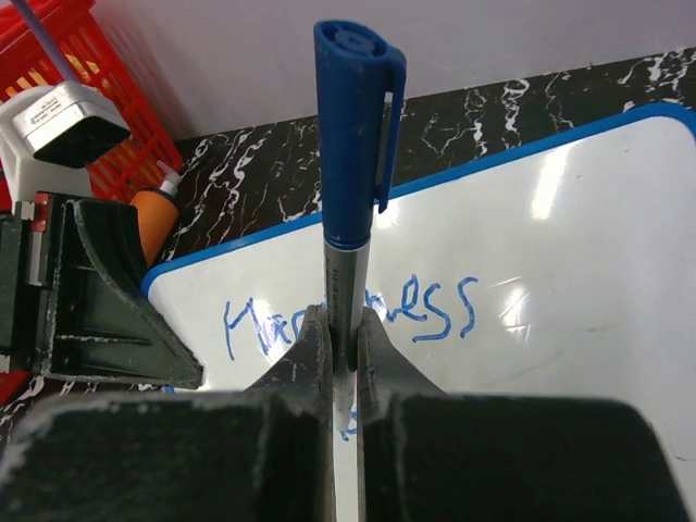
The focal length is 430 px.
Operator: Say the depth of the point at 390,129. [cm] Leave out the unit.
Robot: 8
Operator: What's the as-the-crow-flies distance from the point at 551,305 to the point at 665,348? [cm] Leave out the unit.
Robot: 5
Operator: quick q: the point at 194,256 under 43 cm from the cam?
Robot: Yes
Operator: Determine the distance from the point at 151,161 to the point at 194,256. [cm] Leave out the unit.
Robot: 40
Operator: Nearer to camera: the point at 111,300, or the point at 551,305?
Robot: point at 551,305
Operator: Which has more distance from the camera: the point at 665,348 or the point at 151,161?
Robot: point at 151,161
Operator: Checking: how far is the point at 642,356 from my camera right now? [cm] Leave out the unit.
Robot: 17
